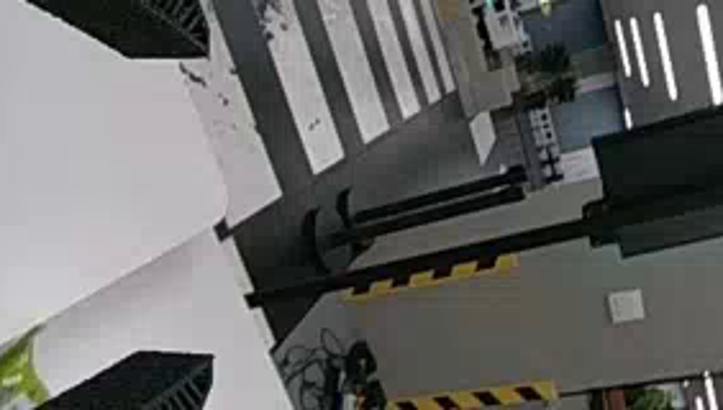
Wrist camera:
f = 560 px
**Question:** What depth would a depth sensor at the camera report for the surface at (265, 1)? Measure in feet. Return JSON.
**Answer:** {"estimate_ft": 8.2}

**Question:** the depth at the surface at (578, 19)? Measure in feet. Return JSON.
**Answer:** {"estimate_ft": 42.2}

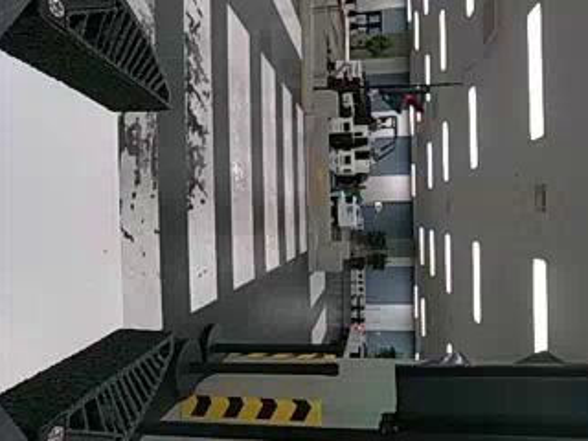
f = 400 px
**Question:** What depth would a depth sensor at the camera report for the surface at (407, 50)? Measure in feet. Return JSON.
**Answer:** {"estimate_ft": 44.3}

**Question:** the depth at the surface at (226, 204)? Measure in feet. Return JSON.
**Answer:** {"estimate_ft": 10.1}

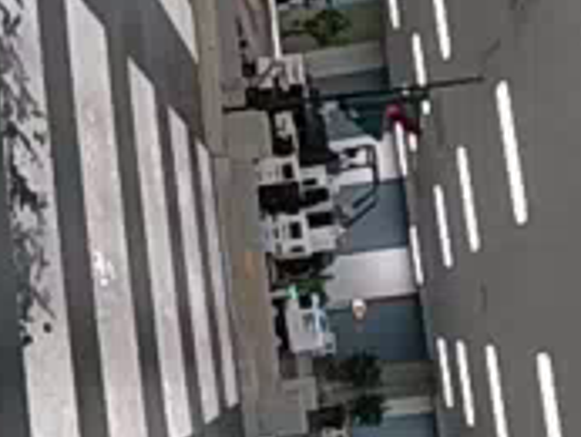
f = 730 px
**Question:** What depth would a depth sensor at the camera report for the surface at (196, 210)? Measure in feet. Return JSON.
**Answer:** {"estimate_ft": 18.4}

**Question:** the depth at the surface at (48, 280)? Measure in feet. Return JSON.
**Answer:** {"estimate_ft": 8.7}

